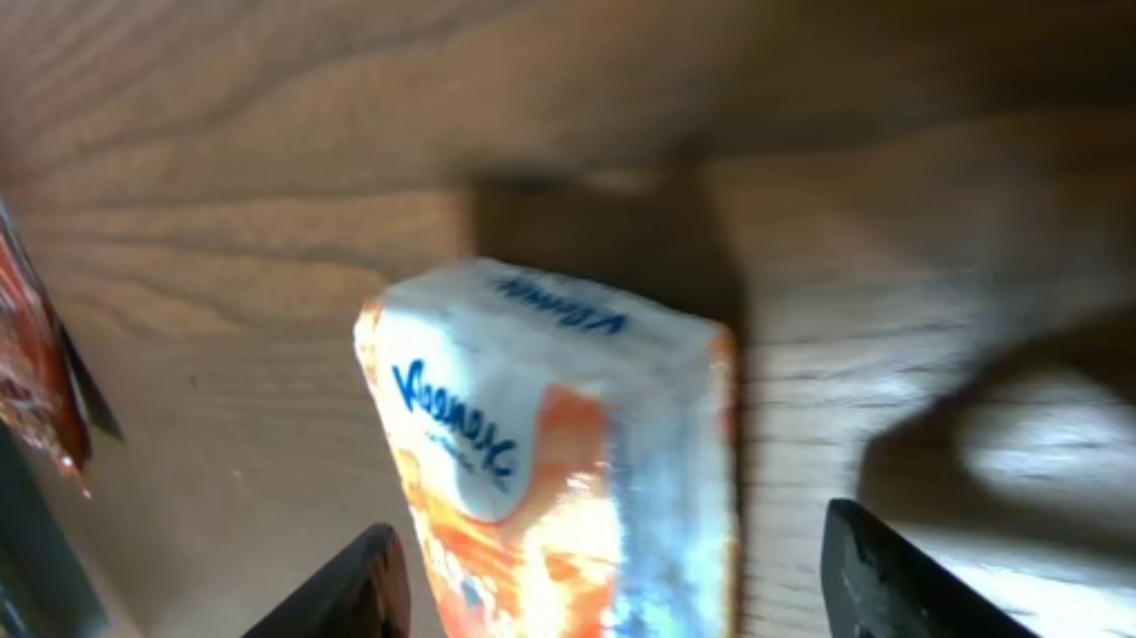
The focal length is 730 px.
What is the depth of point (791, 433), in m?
0.102
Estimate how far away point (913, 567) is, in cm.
7.4
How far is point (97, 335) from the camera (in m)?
0.288
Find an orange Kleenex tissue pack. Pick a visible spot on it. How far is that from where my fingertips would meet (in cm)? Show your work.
Where the fingertips would meet: at (592, 575), depth ≈ 9.5 cm
Orange Kleenex tissue pack: at (552, 387), depth ≈ 8.8 cm
Ahead = object depth - fingertip depth = 8.8 - 9.5 = -0.7 cm
Right of the fingertips ≈ -0.5 cm
Down from the fingertips ≈ -2.5 cm
Total distance = √(ahead² + right² + down²) = √((-0.7)² + (-0.5)² + (-2.5)²) = 2.6 cm
